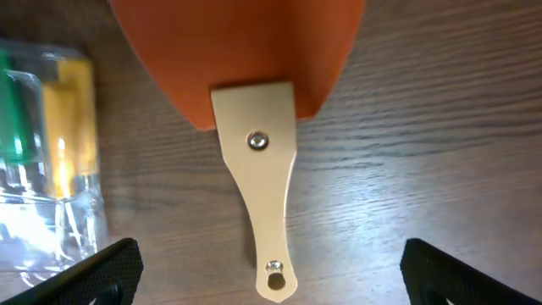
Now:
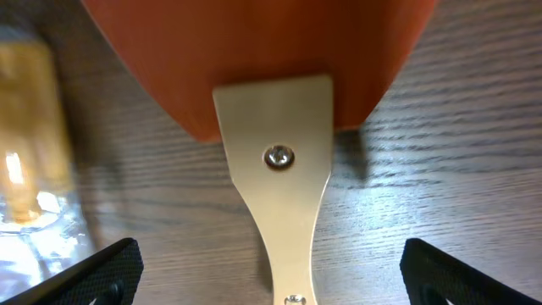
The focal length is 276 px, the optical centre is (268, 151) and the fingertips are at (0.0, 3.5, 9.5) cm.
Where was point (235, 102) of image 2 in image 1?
[227, 100]
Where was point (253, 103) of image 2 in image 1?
[239, 101]
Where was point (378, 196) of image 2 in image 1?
[336, 176]
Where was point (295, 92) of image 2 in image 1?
[268, 94]
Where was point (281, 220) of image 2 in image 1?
[261, 192]
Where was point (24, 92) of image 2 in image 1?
[74, 94]
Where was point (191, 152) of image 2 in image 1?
[191, 142]
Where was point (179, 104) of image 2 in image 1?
[186, 101]
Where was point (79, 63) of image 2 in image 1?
[111, 74]
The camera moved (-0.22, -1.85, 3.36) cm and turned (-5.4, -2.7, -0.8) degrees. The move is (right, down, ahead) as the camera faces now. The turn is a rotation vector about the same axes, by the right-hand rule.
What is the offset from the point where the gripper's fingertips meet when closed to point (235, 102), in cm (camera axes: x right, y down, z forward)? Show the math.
Same point in image 1: (227, 100)
Lens distortion: small
With the camera's turn undone = (227, 100) rotated by (5.4, 2.7, 0.8) degrees = (240, 72)
Shift in y = 72 − 102 = -30 px
Pixels from centre = 72 − 151 = -79 px
Depth = (focal length × move down − pixels from centre × move ahead) / shift = (276 × (-1.85) − (-79) × 3.36) / (-30) = (-510.6 − (-265.44)) / (-30) = -245.16 / (-30) = 8.2 cm
Right of the camera = (x − centre x) × depth / focal length = (235 − 268) × 8.2 / 276 = -1.0 cm
Down from the camera = (y − centre y) × depth / focal length = (102 − 151) × 8.2 / 276 = -1.5 cm
From the fingertips = (right, down, depth) − fingertips = (-1.0, -1.5, 8.2) − (0.0, 3.5, 9.5) = (-1.0, -5.0, -1.3) cm
Between the fingers? no
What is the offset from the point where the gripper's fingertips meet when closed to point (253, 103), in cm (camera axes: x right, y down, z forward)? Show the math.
Same point in image 1: (239, 101)
Lens distortion: small
With the camera's turn undone = (239, 101) rotated by (5.4, 2.7, 0.8) degrees = (253, 74)
Shift in y = 74 − 103 = -29 px
Pixels from centre = 74 − 151 = -77 px
Depth = (focal length × move down − pixels from centre × move ahead) / shift = (276 × (-1.85) − (-77) × 3.36) / (-29) = (-510.6 − (-258.72)) / (-29) = -251.88 / (-29) = 8.7 cm
Right of the camera = (x − centre x) × depth / focal length = (253 − 268) × 8.7 / 276 = -0.5 cm
Down from the camera = (y − centre y) × depth / focal length = (103 − 151) × 8.7 / 276 = -1.5 cm
From the fingertips = (right, down, depth) − fingertips = (-0.5, -1.5, 8.7) − (0.0, 3.5, 9.5) = (-0.5, -5.0, -0.8) cm
Between the fingers? no
